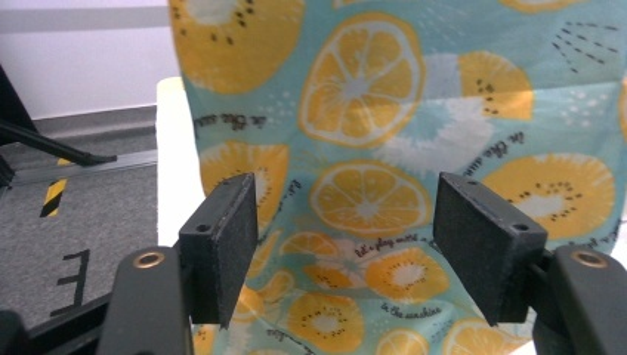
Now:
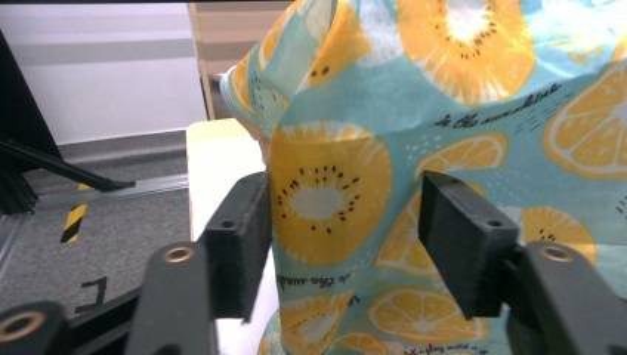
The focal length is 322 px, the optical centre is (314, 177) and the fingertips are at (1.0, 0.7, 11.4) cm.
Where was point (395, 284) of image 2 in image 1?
[334, 161]
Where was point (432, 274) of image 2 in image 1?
[369, 142]
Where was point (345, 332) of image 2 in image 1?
[292, 231]
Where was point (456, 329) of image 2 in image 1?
[399, 207]
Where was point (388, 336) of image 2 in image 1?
[336, 232]
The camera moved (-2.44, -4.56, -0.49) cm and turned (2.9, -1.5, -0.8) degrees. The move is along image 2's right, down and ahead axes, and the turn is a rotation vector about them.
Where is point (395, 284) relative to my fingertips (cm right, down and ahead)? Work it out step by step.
In image 1: (334, 161)
Lens distortion: small
Without the rotation = (334, 161) rotated by (-2.9, 1.5, 0.8) degrees = (343, 178)
Disparity in y = 178 - 284 = -106 px
Pixels from centre = 178 - 177 = 1 px
Depth = (focal length × move down - pixels from centre × move ahead) / disparity = (322 × (-4.56) - 1 × (-0.49)) / (-106) = (-1468.32 - (-0.49)) / (-106) = -1467.83 / (-106) = 13.8 cm
Right of the camera = (x - centre x) × depth / focal length = (395 - 314) × 13.8 / 322 = 3.5 cm
Down from the camera = (y - centre y) × depth / focal length = (284 - 177) × 13.8 / 322 = 4.6 cm
From the fingertips = (right, down, depth) - fingertips = (3.5, 4.6, 13.8) - (1.0, 0.7, 11.4) = (2.5, 3.9, 2.4) cm
Between the fingers? no
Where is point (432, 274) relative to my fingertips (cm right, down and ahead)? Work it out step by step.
In image 1: (369, 142)
Lens distortion: small
Without the rotation = (369, 142) rotated by (-2.9, 1.5, 0.8) degrees = (378, 159)
Disparity in y = 159 - 274 = -115 px
Pixels from centre = 159 - 177 = -18 px
Depth = (focal length × move down - pixels from centre × move ahead) / disparity = (322 × (-4.56) - (-18) × (-0.49)) / (-115) = (-1468.32 - 8.82) / (-115) = -1477.14 / (-115) = 12.8 cm
Right of the camera = (x - centre x) × depth / focal length = (432 - 314) × 12.8 / 322 = 4.7 cm
Down from the camera = (y - centre y) × depth / focal length = (274 - 177) × 12.8 / 322 = 3.9 cm
From the fingertips = (right, down, depth) - fingertips = (4.7, 3.9, 12.8) - (1.0, 0.7, 11.4) = (3.7, 3.2, 1.4) cm
Between the fingers? no
